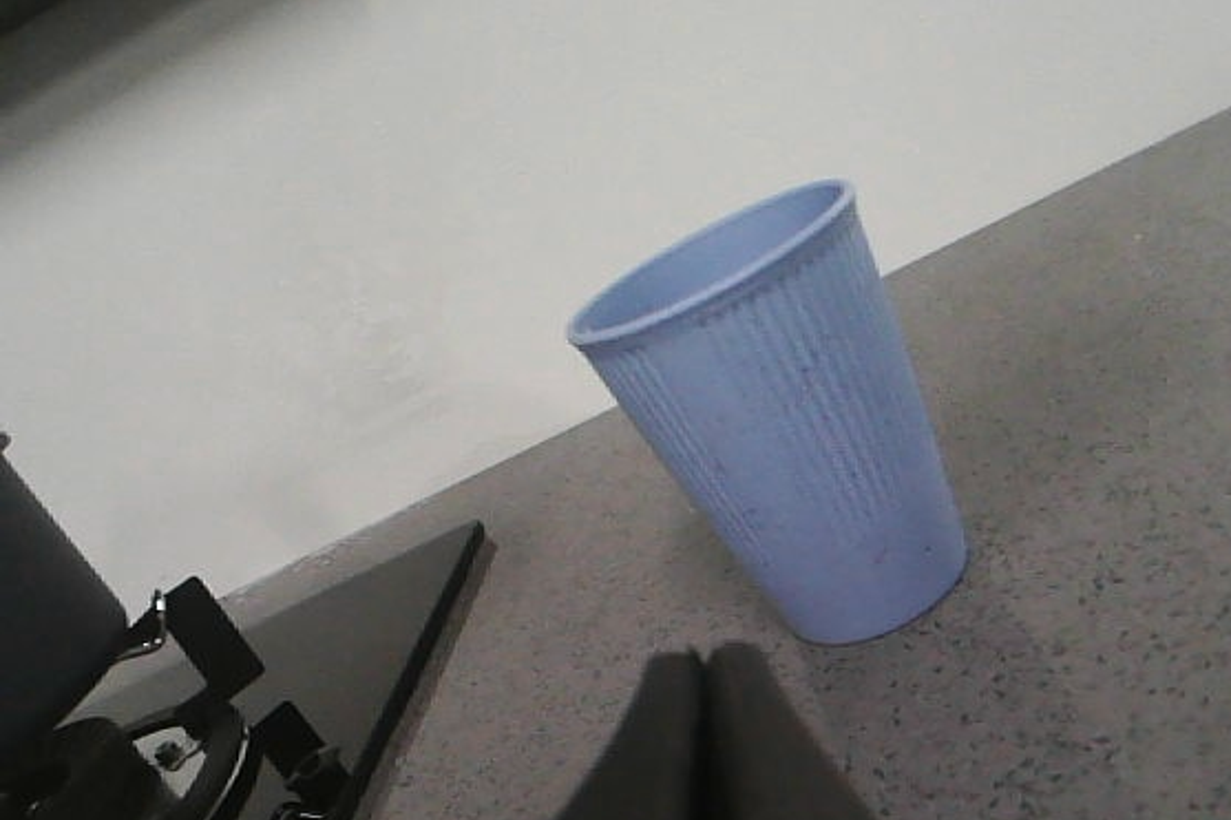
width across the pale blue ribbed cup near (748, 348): 6 cm
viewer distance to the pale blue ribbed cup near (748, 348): 24 cm
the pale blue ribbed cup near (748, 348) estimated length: 12 cm
